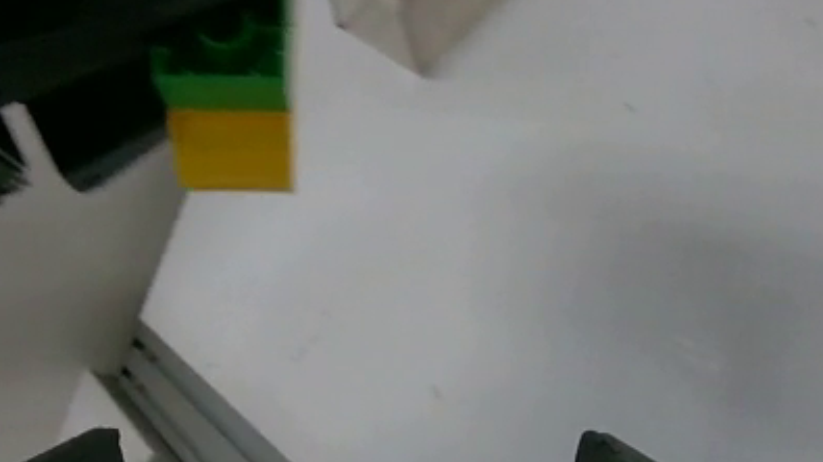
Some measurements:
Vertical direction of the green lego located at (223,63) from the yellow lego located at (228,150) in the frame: up
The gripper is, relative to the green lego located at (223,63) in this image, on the right.
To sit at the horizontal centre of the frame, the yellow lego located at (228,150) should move right.
